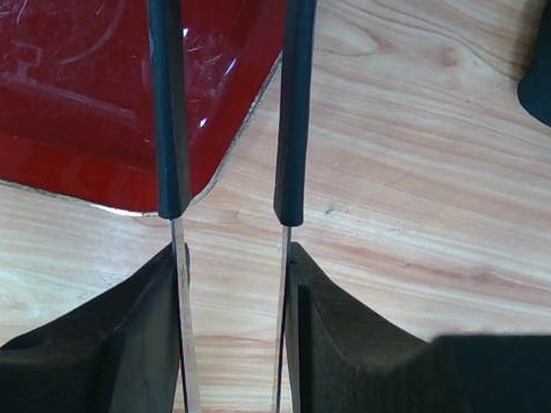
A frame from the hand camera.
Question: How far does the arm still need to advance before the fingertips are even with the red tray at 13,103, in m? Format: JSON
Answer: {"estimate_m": 0.059}

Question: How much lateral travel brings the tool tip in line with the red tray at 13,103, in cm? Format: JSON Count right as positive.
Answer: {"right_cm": -8.4}

